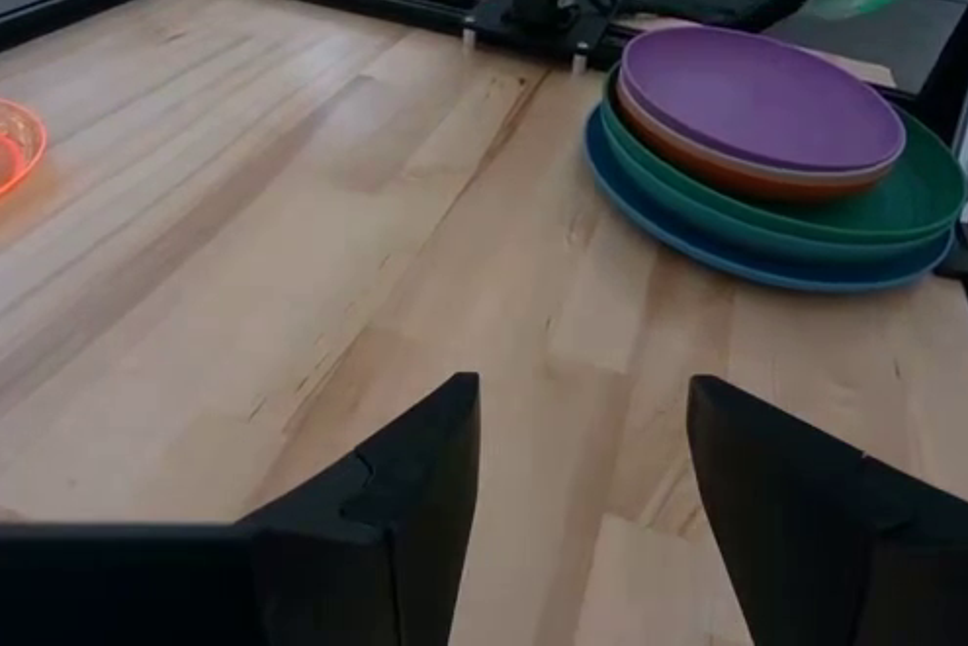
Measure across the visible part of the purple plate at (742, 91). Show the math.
Actual size ≈ 18.7 cm
Edge pixels: (624, 52), (901, 150)
Size in pixels = √((901 − 624)² + (150 − 52)²) = 294 px
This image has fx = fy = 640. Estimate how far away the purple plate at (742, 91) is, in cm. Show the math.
Distance = focal length × actual size / size in pixels = 640 × 18.7 / 294 = 40.7 cm
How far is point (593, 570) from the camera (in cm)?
24.8
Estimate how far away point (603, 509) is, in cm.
26.8
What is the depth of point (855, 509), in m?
0.062
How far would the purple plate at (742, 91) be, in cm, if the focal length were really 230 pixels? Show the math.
Distance = focal length × actual size / size in pixels = 230 × 18.7 / 294 = 14.6 cm
